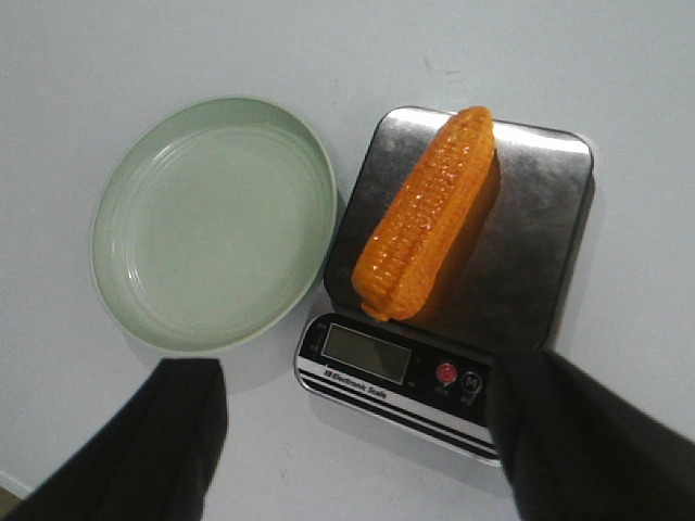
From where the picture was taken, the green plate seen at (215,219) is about 0.413 m away.
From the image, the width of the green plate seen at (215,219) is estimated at 0.196 m.
